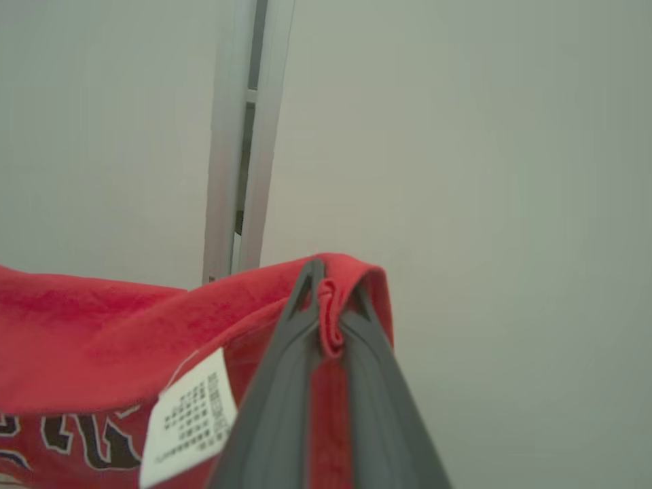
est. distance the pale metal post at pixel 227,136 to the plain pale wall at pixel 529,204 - 39.7 centimeters
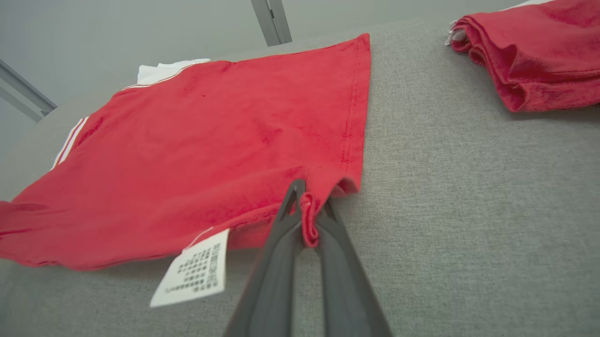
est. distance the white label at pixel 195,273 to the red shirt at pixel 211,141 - 18.2 centimeters
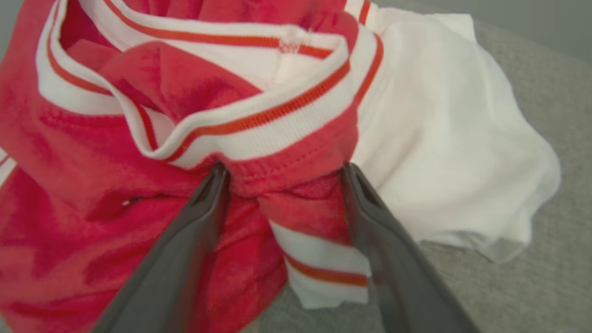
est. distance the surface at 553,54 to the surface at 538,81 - 2.4 centimeters
